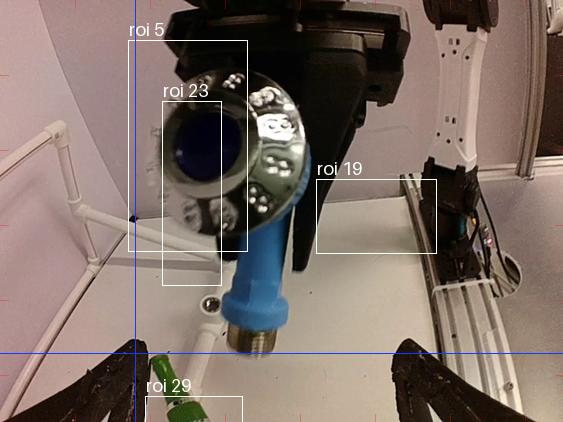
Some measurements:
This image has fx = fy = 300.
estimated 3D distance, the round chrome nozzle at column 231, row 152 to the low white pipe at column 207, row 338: 0.41 metres
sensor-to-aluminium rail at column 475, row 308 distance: 0.33 metres
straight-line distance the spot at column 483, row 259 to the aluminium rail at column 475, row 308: 0.10 metres
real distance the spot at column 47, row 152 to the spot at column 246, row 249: 0.71 metres
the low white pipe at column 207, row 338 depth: 0.40 metres
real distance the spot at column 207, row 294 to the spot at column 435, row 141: 0.44 metres
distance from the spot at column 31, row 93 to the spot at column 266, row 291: 0.75 metres
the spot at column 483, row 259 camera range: 0.39 metres
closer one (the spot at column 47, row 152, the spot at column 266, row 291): the spot at column 266, row 291
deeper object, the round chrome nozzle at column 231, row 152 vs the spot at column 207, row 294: the spot at column 207, row 294
